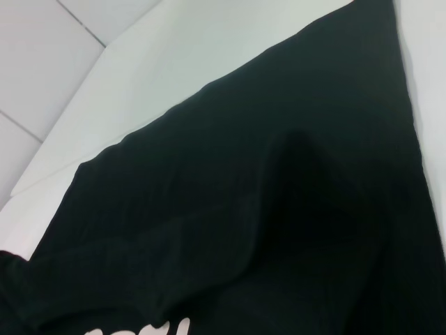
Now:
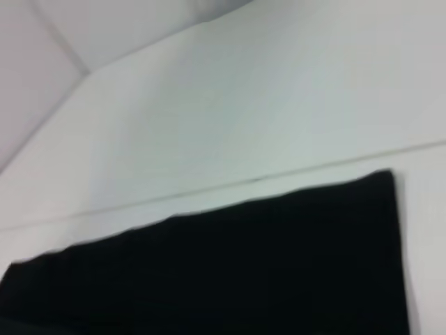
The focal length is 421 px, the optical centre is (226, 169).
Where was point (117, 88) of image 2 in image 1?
[132, 45]
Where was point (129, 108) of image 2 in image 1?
[144, 55]
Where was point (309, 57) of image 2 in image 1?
out of view
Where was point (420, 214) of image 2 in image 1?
[404, 17]
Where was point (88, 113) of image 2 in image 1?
[110, 72]
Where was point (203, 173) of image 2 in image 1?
[216, 69]
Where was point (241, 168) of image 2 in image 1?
[248, 52]
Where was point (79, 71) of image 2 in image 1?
[96, 44]
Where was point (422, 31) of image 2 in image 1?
out of view
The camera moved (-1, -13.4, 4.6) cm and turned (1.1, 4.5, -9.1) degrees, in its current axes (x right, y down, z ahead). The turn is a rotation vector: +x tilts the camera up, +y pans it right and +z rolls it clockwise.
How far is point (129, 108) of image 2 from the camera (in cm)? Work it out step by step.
In image 1: (144, 55)
Lens distortion: small
With the camera's turn undone = (144, 55) rotated by (-1.1, -4.5, 9.1) degrees = (129, 47)
Shift in y = 47 - 108 = -61 px
Pixels from centre = 47 - 169 = -122 px
Depth = (focal length · move down - pixels from centre · move ahead) / shift = (421 · (-13.4) - (-122) · 4.6) / (-61) = (-5641.4 - (-561.2)) / (-61) = -5080.2 / (-61) = 83.3 cm
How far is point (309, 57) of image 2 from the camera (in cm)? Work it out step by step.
In image 1: out of view, so can't triangulate
Depth by eye ≈ 60.9 cm
